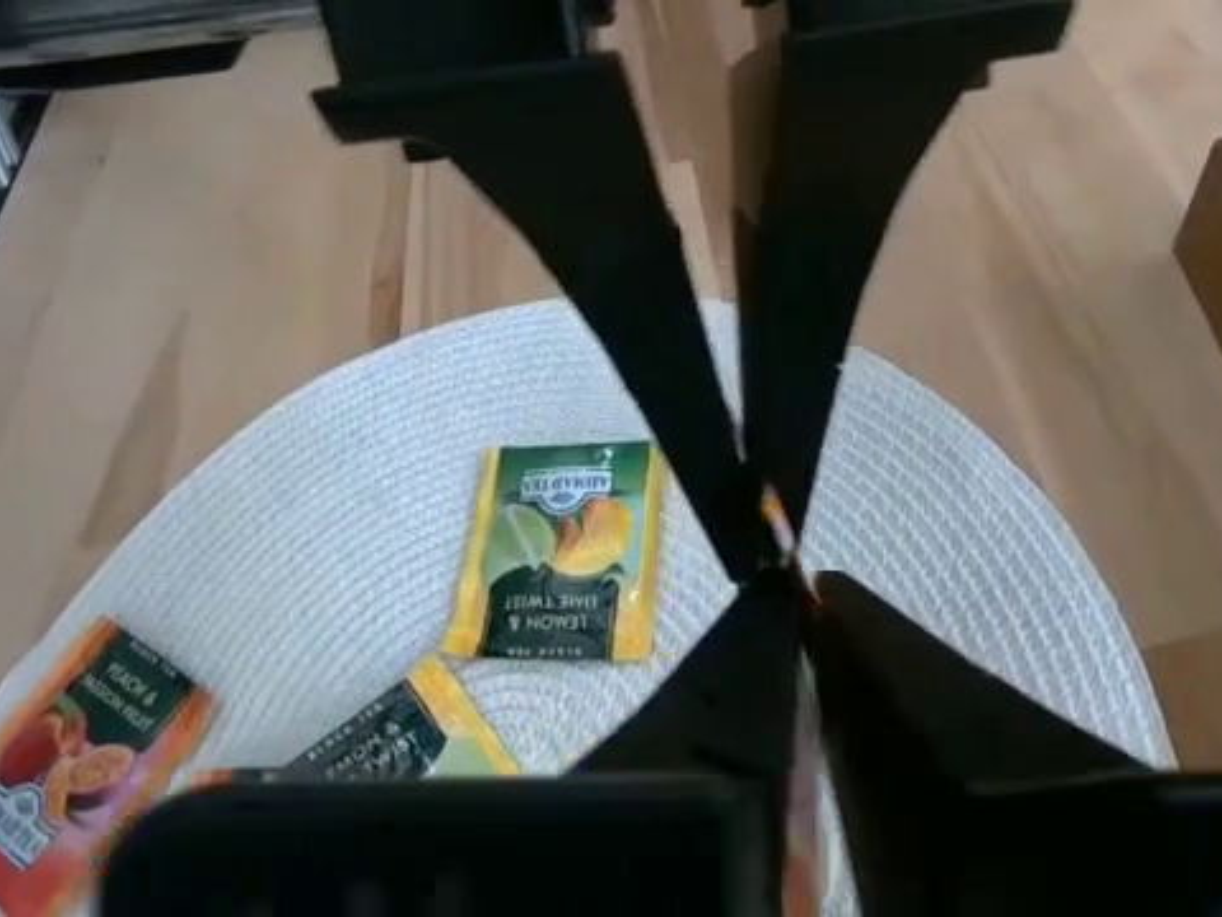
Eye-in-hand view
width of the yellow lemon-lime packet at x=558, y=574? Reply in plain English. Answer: The yellow lemon-lime packet at x=558, y=574 has a width of 6.4 centimetres.
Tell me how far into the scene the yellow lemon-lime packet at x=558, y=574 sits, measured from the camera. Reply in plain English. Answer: Looking through the camera, the yellow lemon-lime packet at x=558, y=574 is about 26.3 centimetres away.
